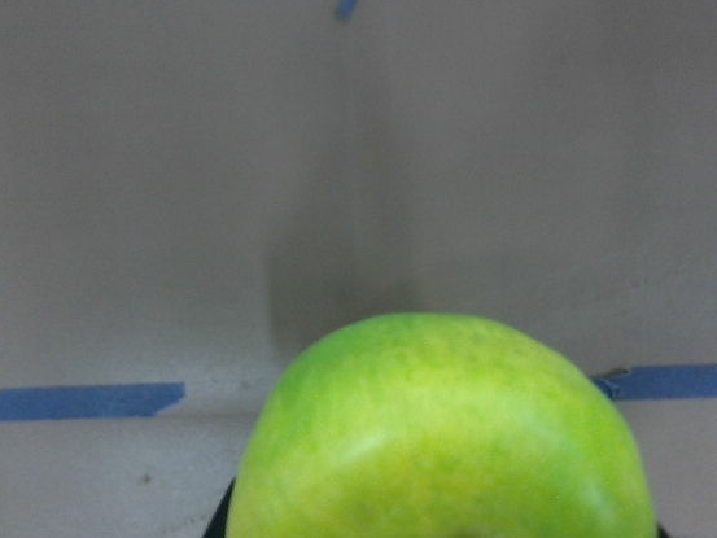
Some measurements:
The distance from the camera to the surface at (282, 106) is 6 in.
In camera coordinates, the surface at (25, 397) has a depth of 7 in.
From the viewpoint of this photo, the lime green apple seen at (436, 458) is 4 in away.
In camera coordinates, the surface at (204, 93) has a depth of 6 in.
Depth-wise, of the surface at (149, 397) and the surface at (393, 401), the nearer is the surface at (393, 401).
